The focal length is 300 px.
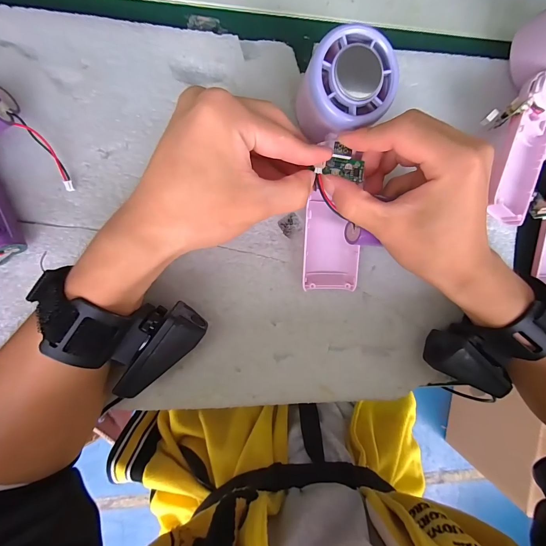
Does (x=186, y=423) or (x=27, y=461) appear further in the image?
(x=186, y=423)

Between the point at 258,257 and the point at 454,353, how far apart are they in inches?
6.45

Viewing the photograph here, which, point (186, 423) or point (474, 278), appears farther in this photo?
point (186, 423)

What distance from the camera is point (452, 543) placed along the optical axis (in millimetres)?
228

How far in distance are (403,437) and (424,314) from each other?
24.2 centimetres

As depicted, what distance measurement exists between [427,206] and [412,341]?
12.9 centimetres

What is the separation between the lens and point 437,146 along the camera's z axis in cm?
15.7

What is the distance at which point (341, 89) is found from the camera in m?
0.185

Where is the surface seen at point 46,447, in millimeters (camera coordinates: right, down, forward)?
(-142, 111, 195)

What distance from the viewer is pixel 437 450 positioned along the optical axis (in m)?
1.040

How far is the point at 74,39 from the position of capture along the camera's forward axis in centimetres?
22.0

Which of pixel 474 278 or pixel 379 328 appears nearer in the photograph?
pixel 474 278

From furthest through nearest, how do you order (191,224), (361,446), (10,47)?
(361,446) → (10,47) → (191,224)

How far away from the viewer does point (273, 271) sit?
241 mm

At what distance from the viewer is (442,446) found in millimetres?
1037

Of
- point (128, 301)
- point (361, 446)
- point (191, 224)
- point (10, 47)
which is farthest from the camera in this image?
point (361, 446)

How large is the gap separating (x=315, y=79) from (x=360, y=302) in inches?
6.30

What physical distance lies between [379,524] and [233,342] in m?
0.202

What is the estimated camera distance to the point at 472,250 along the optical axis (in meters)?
0.184

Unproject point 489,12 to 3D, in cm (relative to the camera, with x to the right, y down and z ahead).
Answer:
(18.0, -21.5, 24.8)

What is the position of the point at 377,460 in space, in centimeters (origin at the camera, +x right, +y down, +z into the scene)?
(13.0, 23.3, 36.0)

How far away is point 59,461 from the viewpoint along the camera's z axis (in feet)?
0.683
